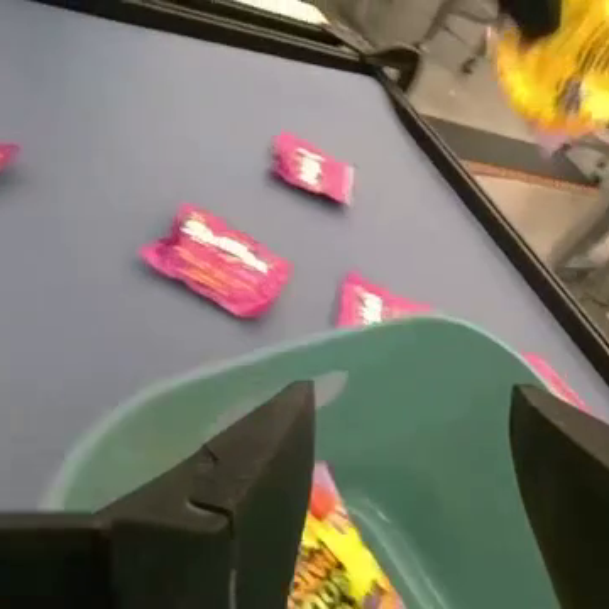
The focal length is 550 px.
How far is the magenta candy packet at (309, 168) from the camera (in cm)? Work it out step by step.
Actual span ≈ 7.4 cm
Opposite edges: (273, 149), (350, 191)
Span in the image = √((350 − 273)² + (191 − 149)²) = 88 px
Depth = focal length × actual span ÷ span in the image = 550 × 7.4 ÷ 88 = 46.2 cm
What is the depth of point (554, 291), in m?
0.516
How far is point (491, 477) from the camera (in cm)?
24.3
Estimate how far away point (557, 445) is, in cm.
8.4
